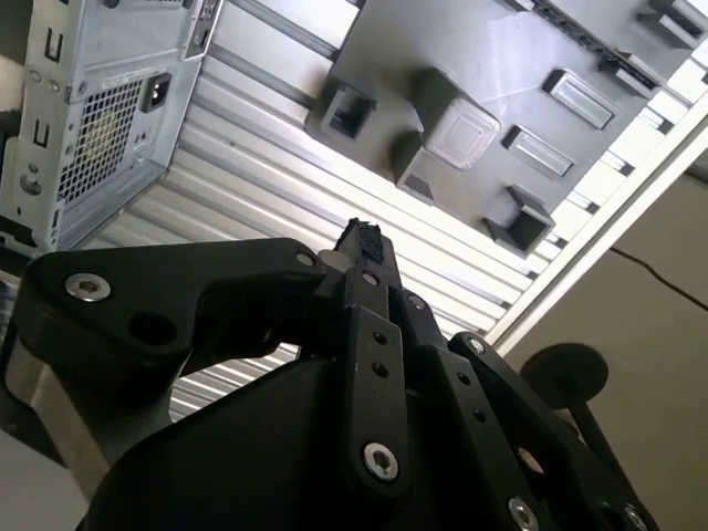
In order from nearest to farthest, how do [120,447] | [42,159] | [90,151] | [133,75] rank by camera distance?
[120,447]
[42,159]
[133,75]
[90,151]

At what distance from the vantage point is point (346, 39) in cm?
31.0

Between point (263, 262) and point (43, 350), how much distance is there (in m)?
0.043

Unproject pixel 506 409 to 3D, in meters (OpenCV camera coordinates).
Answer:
(0.035, 0.034, 0.101)

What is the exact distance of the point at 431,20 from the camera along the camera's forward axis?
302mm

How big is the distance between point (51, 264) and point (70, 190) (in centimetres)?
21.0

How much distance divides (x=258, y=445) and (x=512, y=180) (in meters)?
0.341

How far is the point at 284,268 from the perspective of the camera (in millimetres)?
100

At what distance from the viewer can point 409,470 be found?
64 mm

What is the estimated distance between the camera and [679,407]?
166.5cm

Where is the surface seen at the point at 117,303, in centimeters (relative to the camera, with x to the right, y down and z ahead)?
(-3.7, 0.6, 6.9)

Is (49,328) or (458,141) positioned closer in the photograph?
(49,328)

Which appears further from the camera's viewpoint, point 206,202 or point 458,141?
point 206,202

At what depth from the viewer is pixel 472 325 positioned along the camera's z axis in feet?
1.470

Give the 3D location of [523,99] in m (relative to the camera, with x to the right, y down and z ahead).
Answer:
(0.127, -0.123, 0.324)

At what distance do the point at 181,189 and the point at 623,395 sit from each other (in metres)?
1.810

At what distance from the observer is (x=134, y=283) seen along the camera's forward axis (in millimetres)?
74

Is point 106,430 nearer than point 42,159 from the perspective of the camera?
Yes

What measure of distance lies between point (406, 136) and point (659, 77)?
0.575 ft

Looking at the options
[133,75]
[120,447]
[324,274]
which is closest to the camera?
[120,447]

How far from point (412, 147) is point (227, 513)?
30.2 cm

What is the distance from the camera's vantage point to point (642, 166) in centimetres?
35.7

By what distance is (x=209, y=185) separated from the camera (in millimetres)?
375
